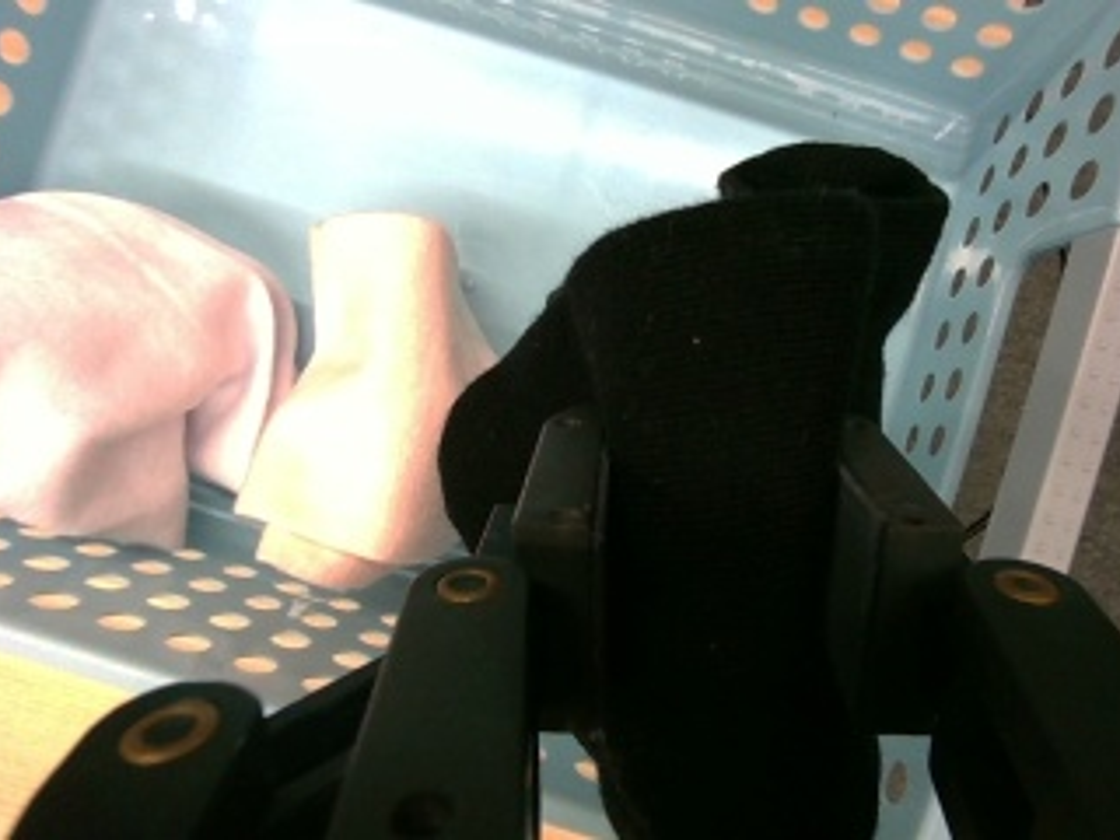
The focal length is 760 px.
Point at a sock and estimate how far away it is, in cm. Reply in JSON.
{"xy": [344, 498], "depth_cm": 16.8}
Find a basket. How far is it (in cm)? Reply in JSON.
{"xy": [533, 120], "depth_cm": 23.1}
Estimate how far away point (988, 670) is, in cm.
6.4
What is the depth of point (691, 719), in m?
0.091
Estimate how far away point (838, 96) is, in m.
0.229
